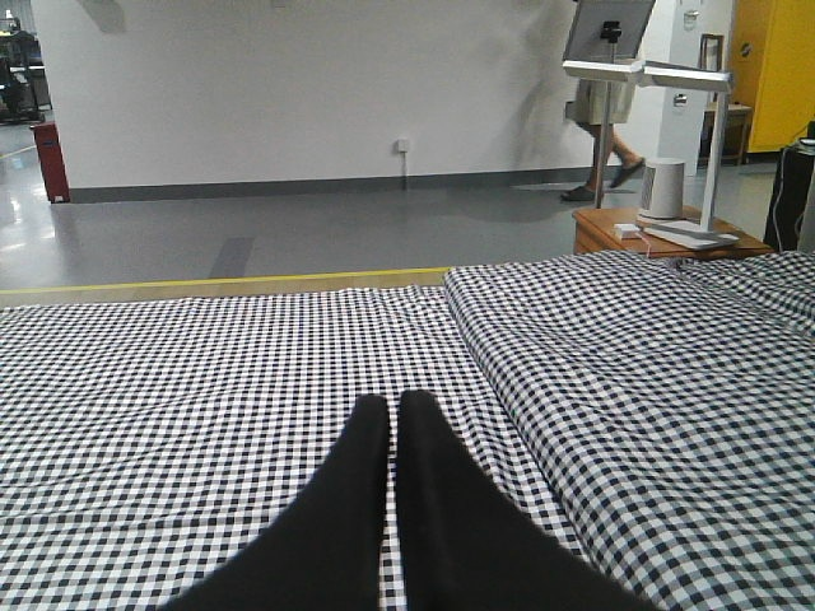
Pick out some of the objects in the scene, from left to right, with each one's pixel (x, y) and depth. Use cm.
wooden cabinet: [594, 225]; 194.4 cm
white cylindrical container: [662, 187]; 190.0 cm

